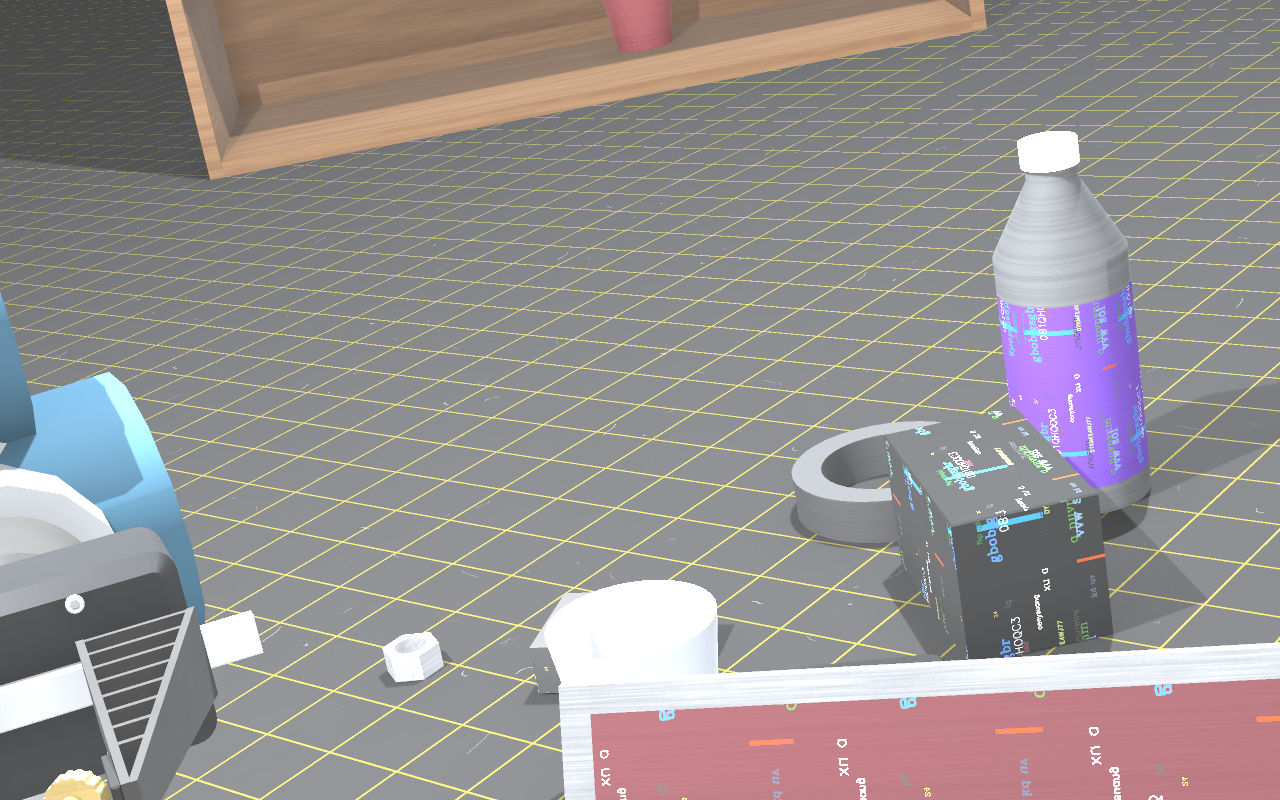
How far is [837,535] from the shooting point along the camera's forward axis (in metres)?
1.156

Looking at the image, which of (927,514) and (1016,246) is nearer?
(927,514)

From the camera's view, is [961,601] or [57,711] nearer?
[57,711]

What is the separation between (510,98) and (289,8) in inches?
13.39

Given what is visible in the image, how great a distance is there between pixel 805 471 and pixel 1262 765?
638 mm

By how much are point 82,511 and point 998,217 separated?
1.087 meters

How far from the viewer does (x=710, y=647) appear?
3.013 feet

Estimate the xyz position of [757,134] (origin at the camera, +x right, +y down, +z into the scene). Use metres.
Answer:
(0.109, -0.247, 2.024)

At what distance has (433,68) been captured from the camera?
2511 mm

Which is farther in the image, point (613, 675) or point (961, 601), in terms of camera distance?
point (961, 601)

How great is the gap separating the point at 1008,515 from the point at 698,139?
111.2cm

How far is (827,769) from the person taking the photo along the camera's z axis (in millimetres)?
587

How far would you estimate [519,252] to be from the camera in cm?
178.9

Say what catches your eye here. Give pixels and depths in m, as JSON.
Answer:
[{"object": "nut", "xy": [413, 657], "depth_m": 1.083}, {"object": "bottle", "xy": [1072, 323], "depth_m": 1.096}]

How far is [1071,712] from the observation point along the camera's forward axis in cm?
57.1

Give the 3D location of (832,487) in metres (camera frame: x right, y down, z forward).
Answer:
(0.103, 0.047, 1.163)

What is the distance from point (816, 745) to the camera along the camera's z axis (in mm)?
588

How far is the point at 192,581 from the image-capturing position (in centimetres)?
71.8
